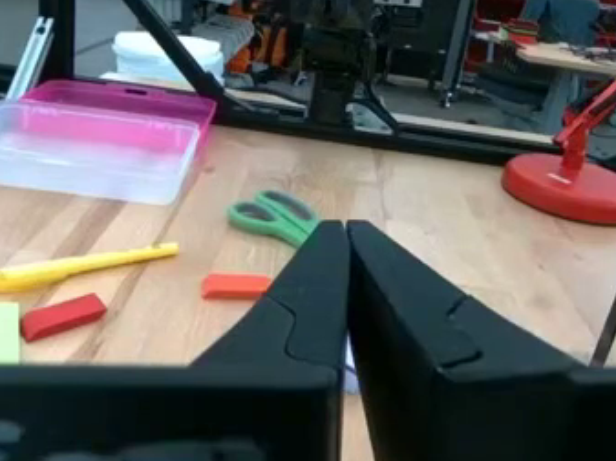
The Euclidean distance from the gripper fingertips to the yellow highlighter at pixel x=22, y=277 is 34 cm.
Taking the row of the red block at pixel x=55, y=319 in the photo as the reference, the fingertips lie above it.
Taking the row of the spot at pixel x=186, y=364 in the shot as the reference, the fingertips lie above it.
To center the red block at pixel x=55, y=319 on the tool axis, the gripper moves 15 cm to the left and 17 cm down.
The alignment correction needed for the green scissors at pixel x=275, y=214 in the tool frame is 2 cm to the left and 18 cm down.
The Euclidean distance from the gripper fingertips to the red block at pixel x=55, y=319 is 30 cm.
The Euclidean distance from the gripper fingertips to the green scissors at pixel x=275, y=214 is 41 cm.
